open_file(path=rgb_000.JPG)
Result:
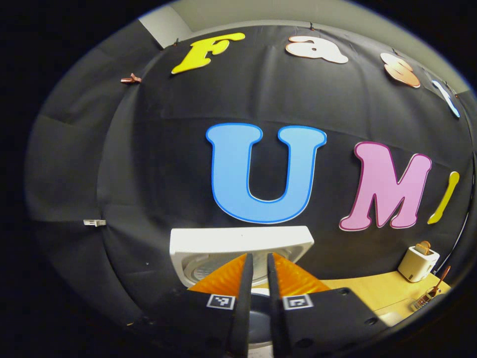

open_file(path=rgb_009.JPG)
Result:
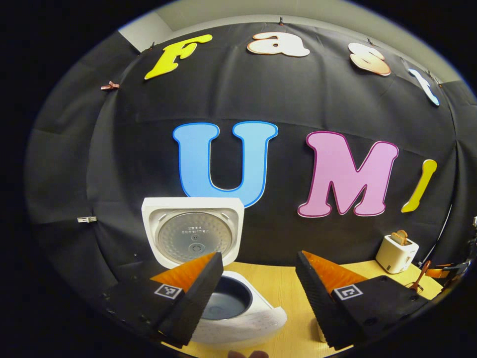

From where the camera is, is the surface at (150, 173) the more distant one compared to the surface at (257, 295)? yep
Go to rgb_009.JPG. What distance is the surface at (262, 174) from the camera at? about 0.465 meters
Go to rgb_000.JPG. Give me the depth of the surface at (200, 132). about 0.465 meters
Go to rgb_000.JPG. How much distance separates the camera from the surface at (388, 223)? about 0.326 meters
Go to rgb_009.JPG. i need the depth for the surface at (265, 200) about 0.483 meters
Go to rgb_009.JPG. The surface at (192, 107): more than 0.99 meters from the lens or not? nope
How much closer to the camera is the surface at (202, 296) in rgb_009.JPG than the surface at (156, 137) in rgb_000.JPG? 0.433 meters
